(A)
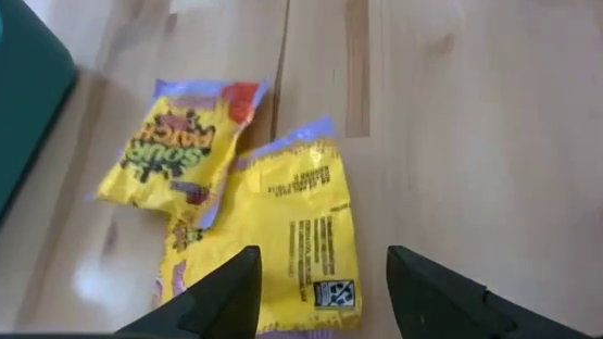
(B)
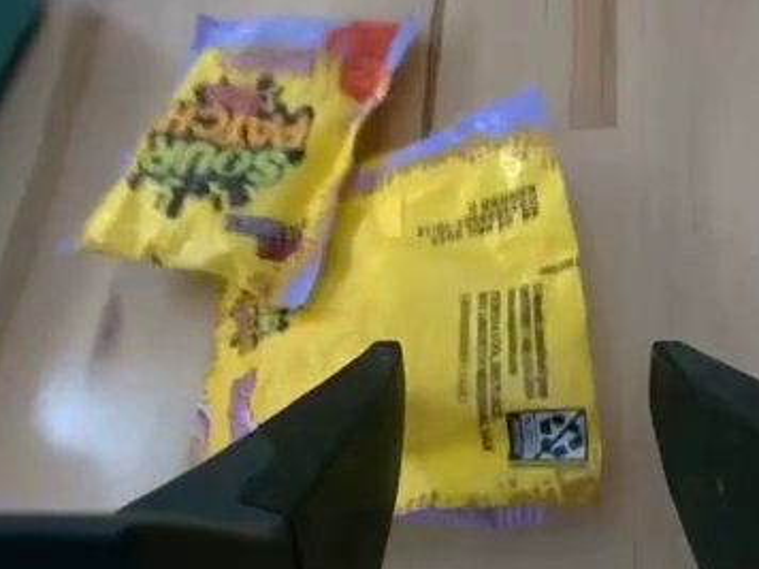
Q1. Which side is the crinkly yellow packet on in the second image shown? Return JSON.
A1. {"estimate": "left"}

